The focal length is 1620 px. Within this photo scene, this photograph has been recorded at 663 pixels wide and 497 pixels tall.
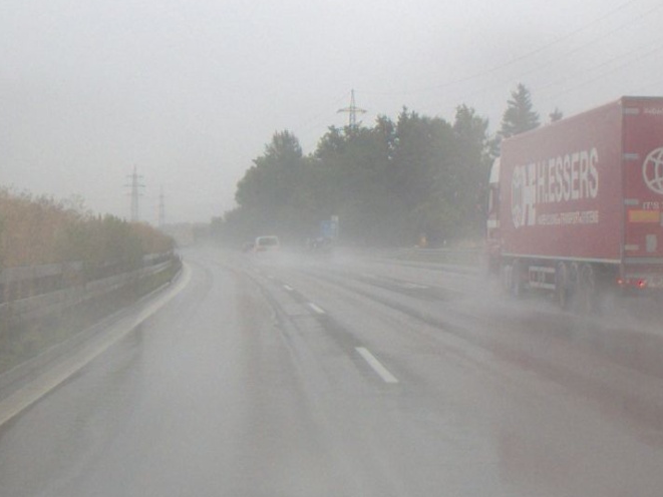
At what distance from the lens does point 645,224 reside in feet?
94.5

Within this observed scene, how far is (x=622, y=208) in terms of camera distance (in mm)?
28787

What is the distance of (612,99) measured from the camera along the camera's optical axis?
94.5 feet

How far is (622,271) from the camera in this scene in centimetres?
2888

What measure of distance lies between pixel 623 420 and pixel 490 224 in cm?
402

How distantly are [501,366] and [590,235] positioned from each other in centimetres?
274

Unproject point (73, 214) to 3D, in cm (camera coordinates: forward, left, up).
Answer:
(3694, 590, 72)

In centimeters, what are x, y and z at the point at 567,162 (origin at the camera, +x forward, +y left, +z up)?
(2897, -420, 146)

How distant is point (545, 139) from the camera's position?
1137 inches

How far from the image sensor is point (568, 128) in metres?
28.9

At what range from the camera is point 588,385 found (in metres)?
28.9

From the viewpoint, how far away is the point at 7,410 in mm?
14819

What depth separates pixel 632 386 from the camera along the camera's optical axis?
28.8m

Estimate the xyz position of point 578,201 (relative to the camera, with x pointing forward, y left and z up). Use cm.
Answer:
(2900, -440, 80)
